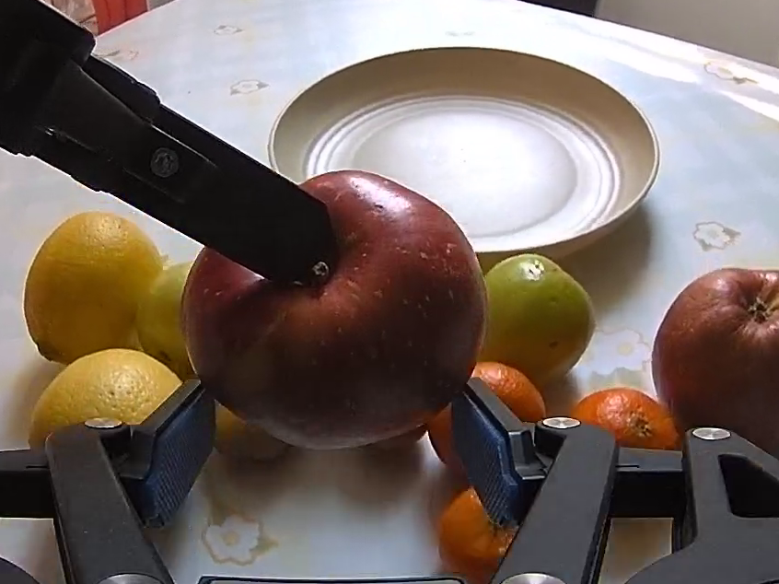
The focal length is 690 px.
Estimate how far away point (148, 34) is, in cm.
56.8
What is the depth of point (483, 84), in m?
0.41
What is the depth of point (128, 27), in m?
0.60
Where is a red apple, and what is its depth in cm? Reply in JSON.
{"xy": [352, 359], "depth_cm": 11.2}
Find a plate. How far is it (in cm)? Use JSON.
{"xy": [536, 156], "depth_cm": 35.3}
